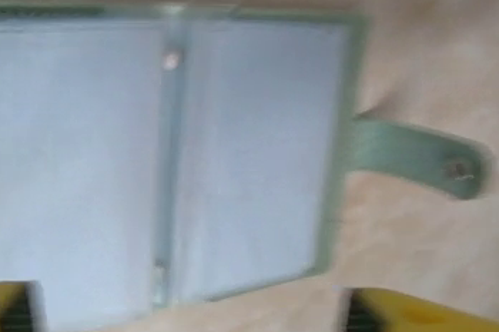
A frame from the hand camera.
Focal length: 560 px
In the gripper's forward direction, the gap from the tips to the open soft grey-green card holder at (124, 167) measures 3.0 inches.
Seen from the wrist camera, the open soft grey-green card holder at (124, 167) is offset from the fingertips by 0.8 inches left.
